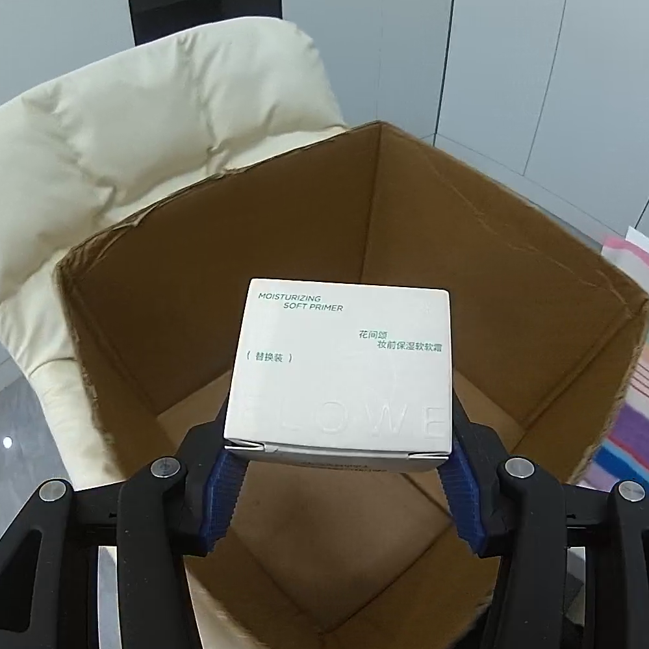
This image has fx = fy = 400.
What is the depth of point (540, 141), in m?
1.227
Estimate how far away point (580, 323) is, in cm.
27.1
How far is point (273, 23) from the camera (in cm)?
43.3
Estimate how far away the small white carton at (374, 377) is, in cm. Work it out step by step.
Real size ~ 5.1 cm
Edges: (234, 368), (450, 382)
Size in the image = sqrt((450 - 234)**2 + (382 - 368)**2) = 216 px
Depth = focal length * real size / size in the image = 400 * 5.1 / 216 = 9.4 cm
